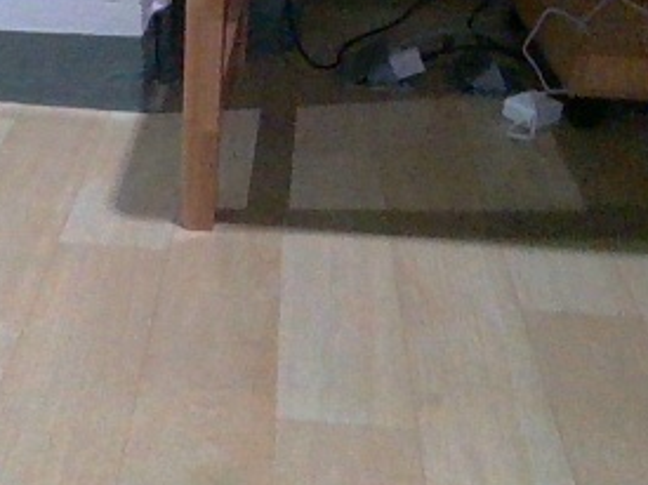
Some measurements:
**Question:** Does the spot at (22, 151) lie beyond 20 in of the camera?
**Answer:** yes

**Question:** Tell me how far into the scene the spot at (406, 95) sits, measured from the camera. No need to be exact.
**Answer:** 55 in

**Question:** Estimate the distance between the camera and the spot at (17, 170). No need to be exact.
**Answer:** 43 in

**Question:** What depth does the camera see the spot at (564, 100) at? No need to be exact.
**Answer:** 55 in

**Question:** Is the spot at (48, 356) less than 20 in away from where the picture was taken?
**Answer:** no

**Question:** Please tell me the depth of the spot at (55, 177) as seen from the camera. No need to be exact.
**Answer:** 43 in

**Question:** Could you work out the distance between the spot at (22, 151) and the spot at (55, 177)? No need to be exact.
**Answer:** 3 in

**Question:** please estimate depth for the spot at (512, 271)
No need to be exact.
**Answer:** 41 in

